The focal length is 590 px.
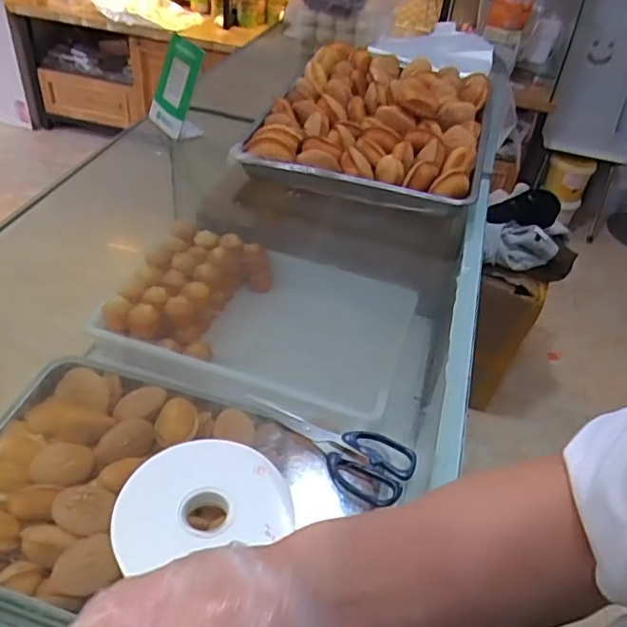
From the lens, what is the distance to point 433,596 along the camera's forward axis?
0.298m

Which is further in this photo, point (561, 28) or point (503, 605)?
point (561, 28)

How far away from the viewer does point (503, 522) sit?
337mm

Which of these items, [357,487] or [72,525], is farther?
[72,525]

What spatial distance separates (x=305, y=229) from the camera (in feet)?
3.291

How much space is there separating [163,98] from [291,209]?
351 millimetres

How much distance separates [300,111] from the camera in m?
1.039

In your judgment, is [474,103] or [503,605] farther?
[474,103]

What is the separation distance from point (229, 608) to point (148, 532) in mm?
275

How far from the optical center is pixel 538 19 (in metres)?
2.421

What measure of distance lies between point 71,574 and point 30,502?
132 millimetres

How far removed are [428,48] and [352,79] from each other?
19.33 inches

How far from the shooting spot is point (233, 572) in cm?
23.5

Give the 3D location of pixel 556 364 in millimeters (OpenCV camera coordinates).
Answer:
(938, 196, 2262)

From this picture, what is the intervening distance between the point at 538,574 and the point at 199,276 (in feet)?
3.110

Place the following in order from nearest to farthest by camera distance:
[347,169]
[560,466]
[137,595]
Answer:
[137,595], [560,466], [347,169]

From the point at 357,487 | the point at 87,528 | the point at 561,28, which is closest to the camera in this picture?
the point at 357,487

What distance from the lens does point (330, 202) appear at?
945 millimetres

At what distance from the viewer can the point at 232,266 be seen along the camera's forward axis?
3.958 feet

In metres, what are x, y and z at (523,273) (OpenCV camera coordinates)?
(0.589, -0.113, 1.638)

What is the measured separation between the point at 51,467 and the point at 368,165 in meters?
0.649

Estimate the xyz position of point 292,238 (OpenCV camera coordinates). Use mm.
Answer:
(-39, -136, 1064)

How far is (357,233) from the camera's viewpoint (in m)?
0.967
